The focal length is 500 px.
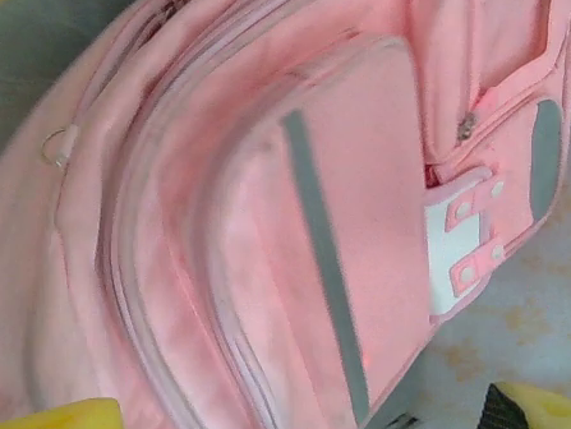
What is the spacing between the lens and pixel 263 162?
18.2 cm

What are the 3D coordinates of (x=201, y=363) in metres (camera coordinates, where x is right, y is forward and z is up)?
(-0.034, 0.204, -0.061)

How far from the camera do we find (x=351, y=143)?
8.51 inches

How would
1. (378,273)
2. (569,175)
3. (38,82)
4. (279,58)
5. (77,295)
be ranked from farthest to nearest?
(569,175) > (378,273) > (38,82) > (279,58) > (77,295)

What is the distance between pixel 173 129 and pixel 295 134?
4.5 cm

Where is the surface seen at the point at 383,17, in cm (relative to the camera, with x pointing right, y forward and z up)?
(4.6, 23.3, 9.1)

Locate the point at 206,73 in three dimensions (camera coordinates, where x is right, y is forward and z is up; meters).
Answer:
(-0.028, 0.179, 0.050)

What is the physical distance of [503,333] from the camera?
0.579 m

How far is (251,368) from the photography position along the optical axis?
0.210 meters

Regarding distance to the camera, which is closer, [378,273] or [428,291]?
[378,273]

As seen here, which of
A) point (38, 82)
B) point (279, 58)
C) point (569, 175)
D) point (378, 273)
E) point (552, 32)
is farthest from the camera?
point (569, 175)

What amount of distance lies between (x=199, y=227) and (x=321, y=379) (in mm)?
110

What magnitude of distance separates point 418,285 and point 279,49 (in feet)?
0.523

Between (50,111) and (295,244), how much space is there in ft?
0.370

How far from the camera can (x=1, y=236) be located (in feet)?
0.662

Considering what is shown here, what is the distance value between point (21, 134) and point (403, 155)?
173 mm

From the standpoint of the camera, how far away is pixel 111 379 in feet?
0.610

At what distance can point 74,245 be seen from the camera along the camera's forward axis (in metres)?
0.169

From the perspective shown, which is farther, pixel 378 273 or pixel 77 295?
pixel 378 273

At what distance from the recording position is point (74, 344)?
6.94 inches

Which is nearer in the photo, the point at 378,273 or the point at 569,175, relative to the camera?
the point at 378,273

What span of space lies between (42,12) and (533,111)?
30.9cm

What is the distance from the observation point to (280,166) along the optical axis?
0.188m
